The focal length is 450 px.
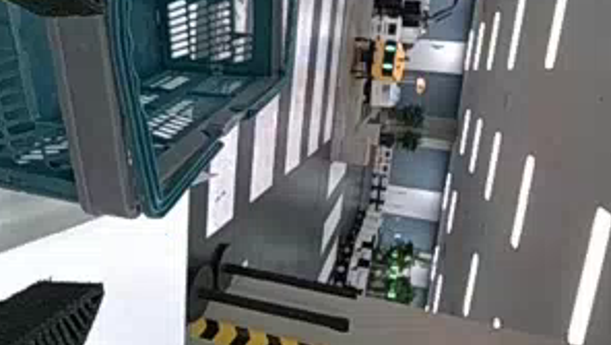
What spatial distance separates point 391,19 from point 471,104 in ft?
13.828

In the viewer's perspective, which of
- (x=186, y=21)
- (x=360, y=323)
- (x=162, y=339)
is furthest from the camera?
(x=360, y=323)

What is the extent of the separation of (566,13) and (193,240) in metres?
5.197

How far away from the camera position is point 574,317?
4043 millimetres

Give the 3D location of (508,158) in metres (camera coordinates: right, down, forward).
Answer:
(3.182, -0.238, 7.269)

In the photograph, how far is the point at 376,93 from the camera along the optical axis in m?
8.836

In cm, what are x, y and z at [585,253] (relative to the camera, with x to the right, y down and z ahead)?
(241.6, 69.3, 408.5)

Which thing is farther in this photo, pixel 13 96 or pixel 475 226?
pixel 475 226

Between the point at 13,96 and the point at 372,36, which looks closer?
the point at 13,96

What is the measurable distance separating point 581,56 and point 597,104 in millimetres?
832

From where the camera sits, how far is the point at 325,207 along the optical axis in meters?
6.889

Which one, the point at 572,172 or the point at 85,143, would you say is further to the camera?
the point at 572,172

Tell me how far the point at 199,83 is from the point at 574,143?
5.025 metres

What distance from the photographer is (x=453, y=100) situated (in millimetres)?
13100

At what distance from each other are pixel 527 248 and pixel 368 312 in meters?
3.531

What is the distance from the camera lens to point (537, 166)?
573.9 cm

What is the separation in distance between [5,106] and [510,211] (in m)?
7.145

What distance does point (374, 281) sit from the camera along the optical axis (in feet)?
34.004

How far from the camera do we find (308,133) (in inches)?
193.43

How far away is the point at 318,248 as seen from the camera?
22.563 ft

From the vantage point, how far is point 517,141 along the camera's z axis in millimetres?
6843

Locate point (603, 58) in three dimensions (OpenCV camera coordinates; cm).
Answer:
(270.8, -104.1, 420.3)

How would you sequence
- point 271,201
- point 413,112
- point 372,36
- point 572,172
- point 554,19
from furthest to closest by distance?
point 413,112 > point 372,36 > point 554,19 > point 572,172 > point 271,201
